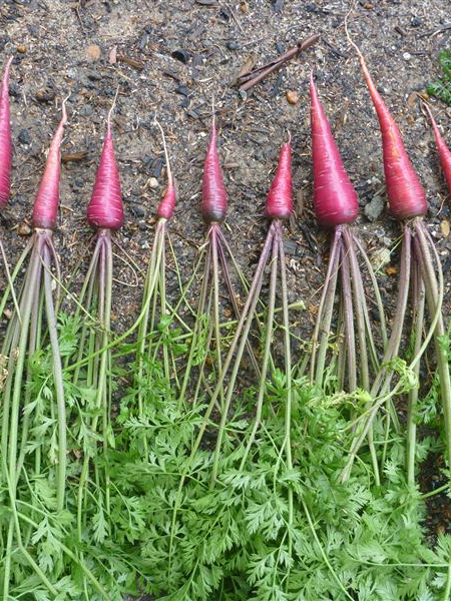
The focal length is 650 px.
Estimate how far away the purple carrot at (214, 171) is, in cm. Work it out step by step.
Endpoints: (214, 120), (214, 222)
Real size ≈ 11.1 cm
Size in pixels = 222 - 120 = 102 px
Depth = focal length × real size / size in pixels = 650 × 11.1 / 102 = 70.7 cm
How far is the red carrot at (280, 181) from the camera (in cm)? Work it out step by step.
Endpoints: (286, 142), (285, 220)
Real size ≈ 8.4 cm
Size in pixels = √((286 - 285)² + (220 - 142)²) = 78 px
Depth = focal length × real size / size in pixels = 650 × 8.4 / 78 = 70.0 cm
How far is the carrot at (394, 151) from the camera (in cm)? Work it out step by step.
Endpoints: (350, 38), (395, 216)
Real size ≈ 20.5 cm
Size in pixels = √((395 - 350)² + (216 - 38)²) = 184 px
Depth = focal length × real size / size in pixels = 650 × 20.5 / 184 = 72.4 cm
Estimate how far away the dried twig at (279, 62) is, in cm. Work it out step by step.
Endpoints: (234, 86), (320, 38)
Real size ≈ 11.6 cm
Size in pixels = √((320 - 234)² + (86 - 38)²) = 98 px
Depth = focal length × real size / size in pixels = 650 × 11.6 / 98 = 76.9 cm
